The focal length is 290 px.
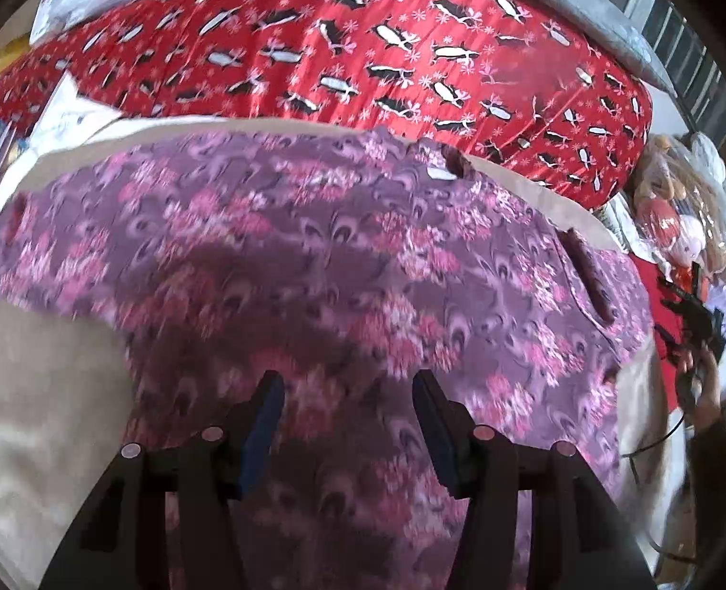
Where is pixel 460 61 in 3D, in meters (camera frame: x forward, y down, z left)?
(0.272, -0.298, -0.130)

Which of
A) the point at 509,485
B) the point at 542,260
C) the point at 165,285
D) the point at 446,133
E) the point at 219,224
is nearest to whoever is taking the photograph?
the point at 509,485

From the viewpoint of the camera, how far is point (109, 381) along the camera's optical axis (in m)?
0.11

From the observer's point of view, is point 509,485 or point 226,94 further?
point 226,94

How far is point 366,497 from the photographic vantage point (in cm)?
11.9

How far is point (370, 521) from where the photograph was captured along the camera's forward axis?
0.11 m

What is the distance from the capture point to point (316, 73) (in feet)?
0.96

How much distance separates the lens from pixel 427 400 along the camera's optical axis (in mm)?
95

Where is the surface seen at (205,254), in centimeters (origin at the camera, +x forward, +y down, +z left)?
(16.1, -2.5, 9.7)

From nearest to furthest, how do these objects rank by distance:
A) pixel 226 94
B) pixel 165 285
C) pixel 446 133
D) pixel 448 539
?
pixel 448 539, pixel 165 285, pixel 226 94, pixel 446 133

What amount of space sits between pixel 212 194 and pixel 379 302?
141mm

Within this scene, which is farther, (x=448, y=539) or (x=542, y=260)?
(x=542, y=260)

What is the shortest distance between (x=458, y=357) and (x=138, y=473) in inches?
6.66

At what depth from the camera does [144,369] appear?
0.395ft

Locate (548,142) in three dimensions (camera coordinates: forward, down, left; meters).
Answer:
(0.354, -0.244, -0.300)

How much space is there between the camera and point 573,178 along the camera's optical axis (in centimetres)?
40.3

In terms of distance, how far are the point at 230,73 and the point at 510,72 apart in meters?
0.37

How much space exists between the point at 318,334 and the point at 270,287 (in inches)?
1.56

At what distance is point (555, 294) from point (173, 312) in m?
0.31

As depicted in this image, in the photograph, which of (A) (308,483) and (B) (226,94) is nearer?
(A) (308,483)

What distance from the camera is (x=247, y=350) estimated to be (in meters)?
0.14

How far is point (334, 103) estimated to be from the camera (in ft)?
1.09

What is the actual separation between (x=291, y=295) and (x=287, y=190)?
0.285 ft
